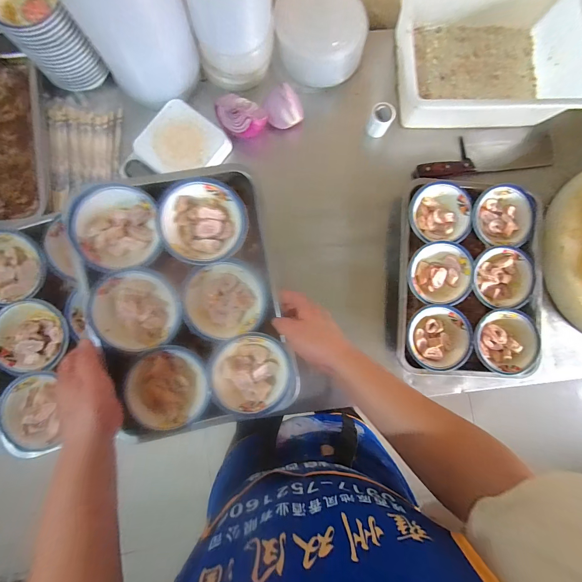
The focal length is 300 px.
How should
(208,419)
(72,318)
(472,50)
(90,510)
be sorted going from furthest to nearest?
(472,50) → (72,318) → (208,419) → (90,510)

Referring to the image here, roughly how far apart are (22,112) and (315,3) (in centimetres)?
60.6

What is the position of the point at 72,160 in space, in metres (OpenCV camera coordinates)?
(-0.427, -0.256, 0.594)

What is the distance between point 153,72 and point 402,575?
0.821 metres

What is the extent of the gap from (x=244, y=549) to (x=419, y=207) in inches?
24.02

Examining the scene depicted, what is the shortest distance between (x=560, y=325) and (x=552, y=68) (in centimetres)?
53.2

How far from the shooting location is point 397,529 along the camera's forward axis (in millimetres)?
272

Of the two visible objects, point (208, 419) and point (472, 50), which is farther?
point (472, 50)

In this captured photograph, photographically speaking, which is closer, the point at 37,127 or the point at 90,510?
the point at 90,510

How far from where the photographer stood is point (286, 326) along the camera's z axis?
0.419 meters

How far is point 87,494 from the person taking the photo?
1.097 feet

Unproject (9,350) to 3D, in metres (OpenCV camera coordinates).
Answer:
(-0.473, 0.099, 0.510)

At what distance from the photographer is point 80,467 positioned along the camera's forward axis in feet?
1.106

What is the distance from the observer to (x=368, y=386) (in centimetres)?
37.4

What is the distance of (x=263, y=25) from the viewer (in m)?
0.544

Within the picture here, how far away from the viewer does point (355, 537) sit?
27.4cm

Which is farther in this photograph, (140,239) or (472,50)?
(472,50)

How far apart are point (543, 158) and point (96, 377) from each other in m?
0.926

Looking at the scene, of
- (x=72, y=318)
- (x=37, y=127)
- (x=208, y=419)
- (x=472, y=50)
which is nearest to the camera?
(x=208, y=419)

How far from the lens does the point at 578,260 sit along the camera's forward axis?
60.7cm

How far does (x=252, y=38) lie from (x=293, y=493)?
720 mm

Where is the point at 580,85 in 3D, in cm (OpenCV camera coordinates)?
(54.7, -38.9, 57.3)

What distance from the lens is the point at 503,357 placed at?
0.601 meters
